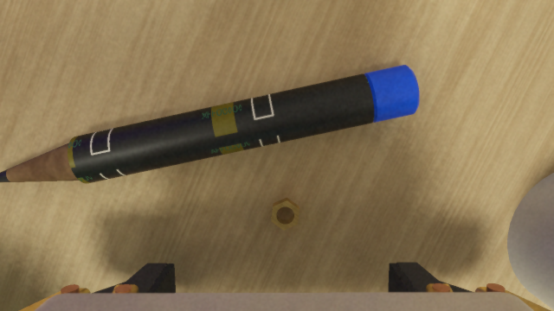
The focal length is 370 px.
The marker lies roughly six centimetres from the fingertips.
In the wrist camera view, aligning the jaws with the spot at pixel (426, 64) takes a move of five centimetres to the right and eight centimetres up.
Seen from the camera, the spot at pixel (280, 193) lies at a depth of fourteen centimetres.
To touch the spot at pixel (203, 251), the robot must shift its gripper three centimetres to the left, one centimetre up and one centimetre forward.
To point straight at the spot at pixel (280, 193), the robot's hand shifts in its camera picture up.
